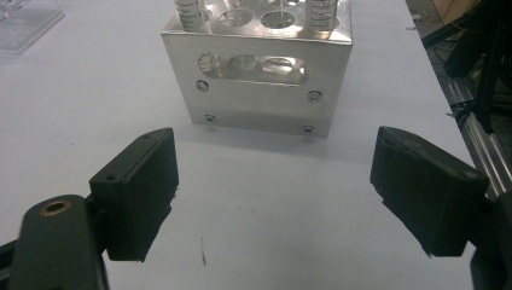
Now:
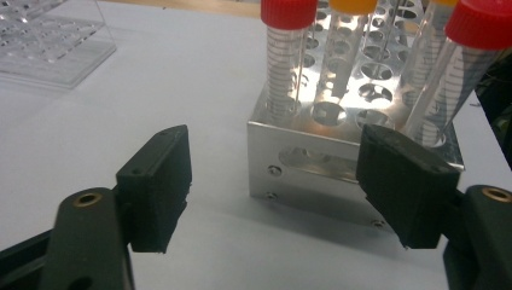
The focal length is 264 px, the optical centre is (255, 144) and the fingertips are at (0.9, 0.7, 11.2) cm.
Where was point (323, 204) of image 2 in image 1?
[256, 117]
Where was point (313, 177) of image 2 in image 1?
[237, 86]
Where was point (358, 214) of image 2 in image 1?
[288, 121]
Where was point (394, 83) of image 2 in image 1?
out of view
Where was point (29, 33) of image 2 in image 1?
out of view
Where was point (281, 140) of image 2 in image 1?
[197, 47]
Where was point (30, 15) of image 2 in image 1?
out of view
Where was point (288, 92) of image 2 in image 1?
out of view
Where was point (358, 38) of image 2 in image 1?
out of view
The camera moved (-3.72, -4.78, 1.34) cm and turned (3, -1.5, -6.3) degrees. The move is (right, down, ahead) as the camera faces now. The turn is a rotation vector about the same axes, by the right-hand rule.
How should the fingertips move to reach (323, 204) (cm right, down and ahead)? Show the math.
Same point in image 1: (256, 117)
Lens distortion: small
Without the rotation = (256, 117) rotated by (-3, 1.5, 6.3) degrees = (265, 132)
Shift in y = 132 - 204 = -72 px
Pixels from centre = 132 - 144 = -12 px
Depth = (focal length × move down - pixels from centre × move ahead) / shift = (264 × (-4.78) - (-12) × 1.34) / (-72) = (-1261.92 - (-16.08)) / (-72) = -1245.84 / (-72) = 17.3 cm
Right of the camera = (x - centre x) × depth / focal length = (323 - 255) × 17.3 / 264 = 4.5 cm
Down from the camera = (y - centre y) × depth / focal length = (204 - 144) × 17.3 / 264 = 3.9 cm
From the fingertips = (right, down, depth) - fingertips = (4.5, 3.9, 17.3) - (0.9, 0.7, 11.2) = (3.6, 3.2, 6.1) cm
Between the fingers? no
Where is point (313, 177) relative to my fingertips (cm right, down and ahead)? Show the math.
Same point in image 1: (237, 86)
Lens distortion: small
Without the rotation = (237, 86) rotated by (-3, 1.5, 6.3) degrees = (250, 99)
Shift in y = 99 - 177 = -78 px
Pixels from centre = 99 - 144 = -45 px
Depth = (focal length × move down - pixels from centre × move ahead) / shift = (264 × (-4.78) - (-45) × 1.34) / (-78) = (-1261.92 - (-60.3)) / (-78) = -1201.62 / (-78) = 15.4 cm
Right of the camera = (x - centre x) × depth / focal length = (313 - 255) × 15.4 / 264 = 3.4 cm
Down from the camera = (y - centre y) × depth / focal length = (177 - 144) × 15.4 / 264 = 1.9 cm
From the fingertips = (right, down, depth) - fingertips = (3.4, 1.9, 15.4) - (0.9, 0.7, 11.2) = (2.5, 1.2, 4.2) cm
Between the fingers? no
